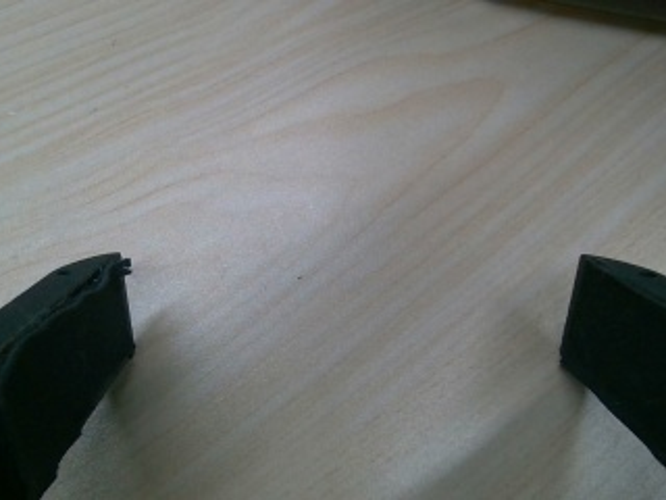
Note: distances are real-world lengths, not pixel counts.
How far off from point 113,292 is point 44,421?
0.95 inches

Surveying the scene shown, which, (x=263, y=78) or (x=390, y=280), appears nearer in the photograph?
(x=390, y=280)

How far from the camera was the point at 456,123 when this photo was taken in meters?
0.127

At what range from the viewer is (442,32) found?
14.3 centimetres

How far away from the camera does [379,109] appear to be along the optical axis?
128mm

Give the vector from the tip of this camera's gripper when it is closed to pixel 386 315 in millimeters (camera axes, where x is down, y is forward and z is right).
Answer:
(7, -12, 8)

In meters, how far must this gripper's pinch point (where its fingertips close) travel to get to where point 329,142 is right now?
0.038

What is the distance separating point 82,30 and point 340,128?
90mm

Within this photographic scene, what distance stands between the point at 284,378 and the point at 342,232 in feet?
0.122

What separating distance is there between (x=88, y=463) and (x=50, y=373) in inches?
1.38

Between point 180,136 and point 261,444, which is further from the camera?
point 180,136

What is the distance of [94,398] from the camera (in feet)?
0.239

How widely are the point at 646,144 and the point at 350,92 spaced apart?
82mm

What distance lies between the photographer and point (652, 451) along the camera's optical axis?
0.071 meters

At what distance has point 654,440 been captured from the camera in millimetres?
71

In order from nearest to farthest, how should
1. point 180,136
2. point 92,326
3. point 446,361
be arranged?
point 92,326
point 446,361
point 180,136

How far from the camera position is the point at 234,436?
89 mm

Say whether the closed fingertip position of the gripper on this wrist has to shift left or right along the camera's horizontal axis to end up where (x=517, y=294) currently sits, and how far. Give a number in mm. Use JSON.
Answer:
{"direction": "right", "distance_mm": 39}

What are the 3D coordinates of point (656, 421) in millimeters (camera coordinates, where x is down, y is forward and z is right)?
(26, 70, 49)

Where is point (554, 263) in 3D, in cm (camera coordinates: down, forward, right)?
(0.3, 10.9, 5.2)

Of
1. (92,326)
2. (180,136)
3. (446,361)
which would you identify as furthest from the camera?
(180,136)

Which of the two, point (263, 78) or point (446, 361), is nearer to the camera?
point (446, 361)

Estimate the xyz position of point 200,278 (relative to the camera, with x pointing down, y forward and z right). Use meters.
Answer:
(0.007, 0.104, -0.031)

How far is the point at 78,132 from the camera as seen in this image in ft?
0.395

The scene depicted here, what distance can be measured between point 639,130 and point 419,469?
10.9 centimetres

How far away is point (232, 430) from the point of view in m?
0.090

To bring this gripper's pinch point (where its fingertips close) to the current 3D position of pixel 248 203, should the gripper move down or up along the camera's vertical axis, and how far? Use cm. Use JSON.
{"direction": "up", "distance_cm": 1.9}
